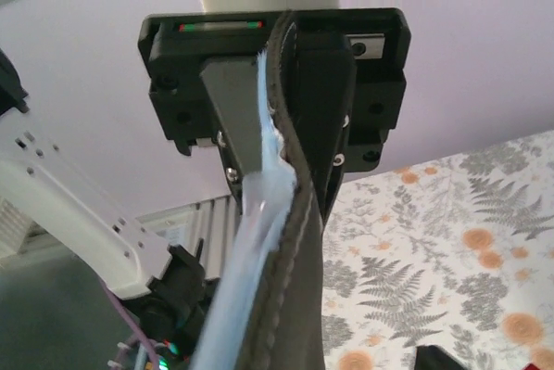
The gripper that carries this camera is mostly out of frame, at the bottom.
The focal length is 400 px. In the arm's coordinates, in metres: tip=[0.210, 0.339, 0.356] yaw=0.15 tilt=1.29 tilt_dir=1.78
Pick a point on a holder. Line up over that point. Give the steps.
Holder: pixel (280, 315)
Going straight down, the gripper lands at: (324, 367)
Offset right in the image: about 0.003 m
Offset up in the image: about -0.017 m (measured in the arm's xy plane; from this camera angle, the point appears above the landing spot)
Image right, in the arm's axes = (cos(yaw), sin(yaw)) = (cos(0.15), sin(0.15)) = (0.989, 0.149)
Image up, in the arm's axes = (-sin(yaw), cos(yaw)) = (-0.149, 0.989)
Move = offset right * image right + offset up * image up = 0.003 * (0.989, 0.149) + (-0.017) * (-0.149, 0.989) = (0.005, -0.016) m
New position = tip + move = (0.210, 0.339) + (0.005, -0.016) = (0.215, 0.323) m
Length of the move = sqrt(0.005^2 + (-0.016)^2) = 0.017 m
Lined up before moving (within 0.02 m)? 0.017 < 0.02, so yes
